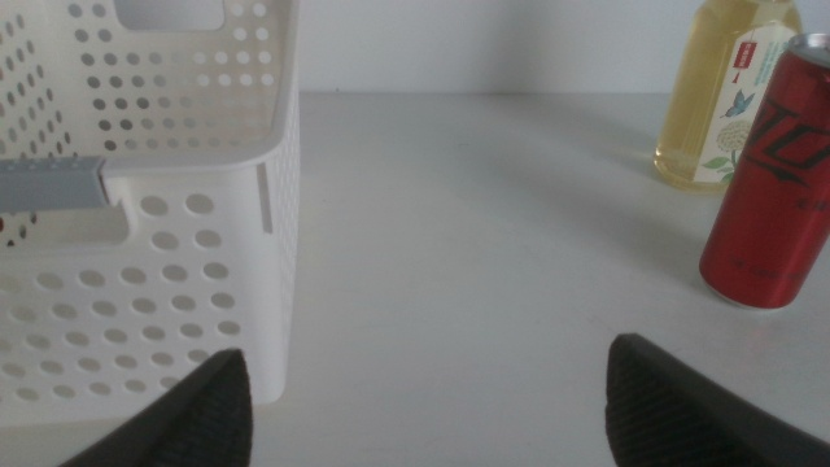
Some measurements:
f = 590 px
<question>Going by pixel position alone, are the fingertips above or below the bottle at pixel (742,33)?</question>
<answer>below</answer>
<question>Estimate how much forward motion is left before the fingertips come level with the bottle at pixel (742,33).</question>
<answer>about 30.9 centimeters</answer>
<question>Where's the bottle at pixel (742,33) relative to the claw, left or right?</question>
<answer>right</answer>
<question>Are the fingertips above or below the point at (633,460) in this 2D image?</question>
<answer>above</answer>
